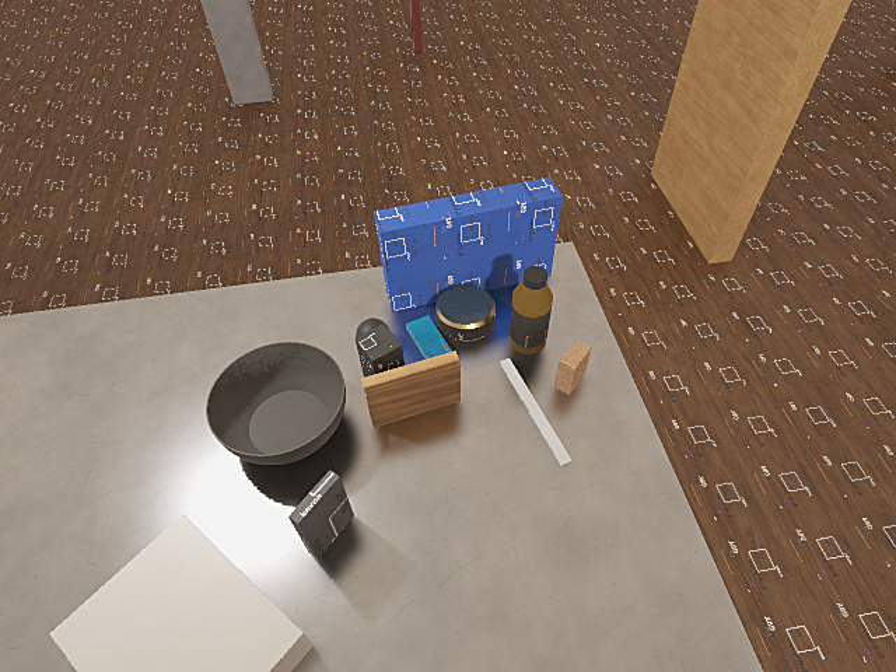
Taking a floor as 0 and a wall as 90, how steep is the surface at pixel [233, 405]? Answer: 57 degrees
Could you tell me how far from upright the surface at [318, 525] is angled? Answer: 0 degrees
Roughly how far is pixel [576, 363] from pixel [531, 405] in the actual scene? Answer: 3.1 in
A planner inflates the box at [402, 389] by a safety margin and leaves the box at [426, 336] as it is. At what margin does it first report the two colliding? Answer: 1.6 in
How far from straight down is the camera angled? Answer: 40 degrees
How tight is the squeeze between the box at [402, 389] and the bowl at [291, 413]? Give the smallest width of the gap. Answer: 0.9 in
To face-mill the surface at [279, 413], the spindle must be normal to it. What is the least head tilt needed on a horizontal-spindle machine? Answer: 90 degrees
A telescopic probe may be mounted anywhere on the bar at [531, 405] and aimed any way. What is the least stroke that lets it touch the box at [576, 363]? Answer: 1.3 in
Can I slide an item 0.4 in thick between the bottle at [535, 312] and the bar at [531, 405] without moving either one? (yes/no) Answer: yes
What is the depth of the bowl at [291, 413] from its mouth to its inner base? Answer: 2.4 in
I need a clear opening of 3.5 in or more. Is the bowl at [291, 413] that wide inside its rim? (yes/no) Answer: yes
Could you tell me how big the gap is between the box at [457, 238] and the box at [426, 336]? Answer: 1.3 in
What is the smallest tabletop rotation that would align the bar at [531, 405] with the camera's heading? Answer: 21 degrees
